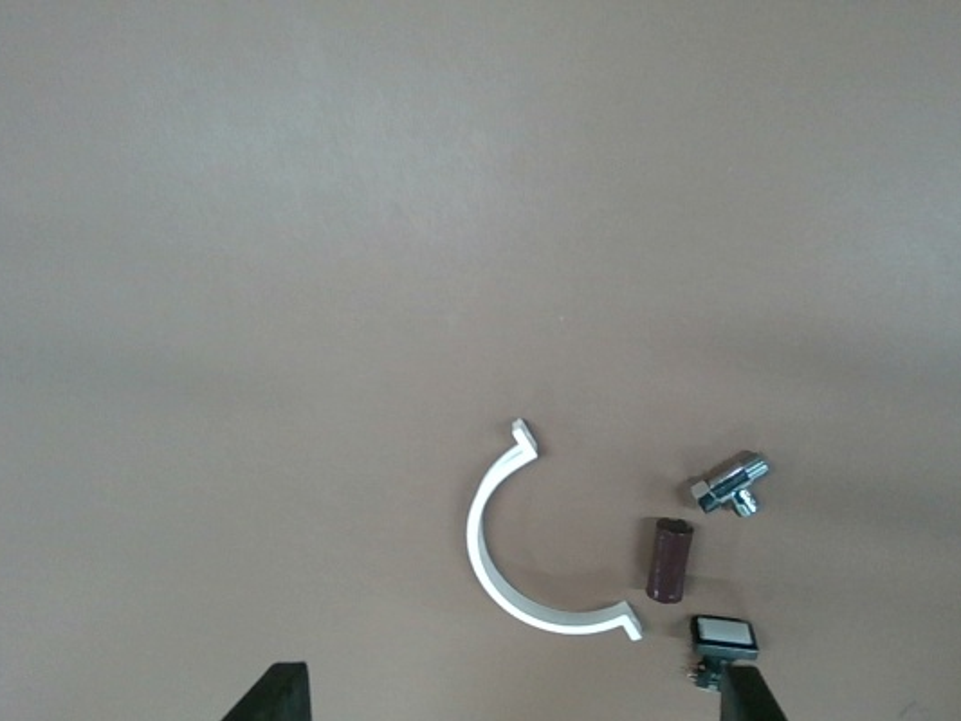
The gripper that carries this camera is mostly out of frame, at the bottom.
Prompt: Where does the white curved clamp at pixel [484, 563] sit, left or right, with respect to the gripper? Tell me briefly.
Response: My answer: left.

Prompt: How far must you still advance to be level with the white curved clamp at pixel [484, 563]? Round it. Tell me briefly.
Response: 39 cm ahead.

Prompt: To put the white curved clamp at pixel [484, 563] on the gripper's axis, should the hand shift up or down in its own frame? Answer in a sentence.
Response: Move the gripper down.

